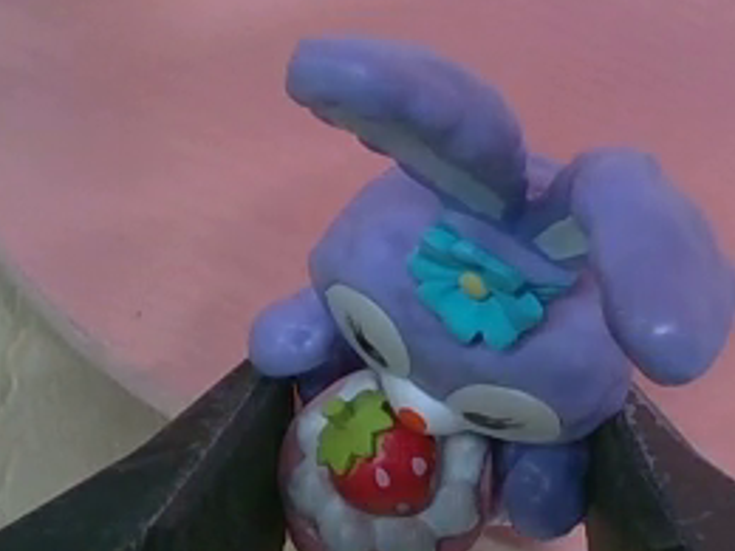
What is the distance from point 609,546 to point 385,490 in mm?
28

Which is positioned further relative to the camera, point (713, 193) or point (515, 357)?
point (713, 193)

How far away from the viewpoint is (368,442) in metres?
0.125

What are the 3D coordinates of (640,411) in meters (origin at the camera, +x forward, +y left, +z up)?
(0.120, -0.030, -0.015)

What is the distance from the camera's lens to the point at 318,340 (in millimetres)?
133

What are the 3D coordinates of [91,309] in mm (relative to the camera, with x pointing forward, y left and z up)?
(162, 39, -5)

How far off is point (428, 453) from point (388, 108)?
2.12 inches

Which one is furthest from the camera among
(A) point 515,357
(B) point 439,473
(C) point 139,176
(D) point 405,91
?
(C) point 139,176

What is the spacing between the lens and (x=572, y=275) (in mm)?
103

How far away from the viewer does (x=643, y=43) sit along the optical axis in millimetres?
187

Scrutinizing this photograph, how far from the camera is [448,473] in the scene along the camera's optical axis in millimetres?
128

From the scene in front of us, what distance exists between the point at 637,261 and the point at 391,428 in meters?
0.054

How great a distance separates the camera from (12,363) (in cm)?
18.7

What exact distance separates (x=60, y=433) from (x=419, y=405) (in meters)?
0.085

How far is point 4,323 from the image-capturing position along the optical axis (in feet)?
0.618

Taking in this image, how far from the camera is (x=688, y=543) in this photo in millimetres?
85

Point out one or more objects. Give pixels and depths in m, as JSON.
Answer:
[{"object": "bunny", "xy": [481, 267], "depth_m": 0.103}]

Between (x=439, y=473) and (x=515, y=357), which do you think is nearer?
(x=515, y=357)
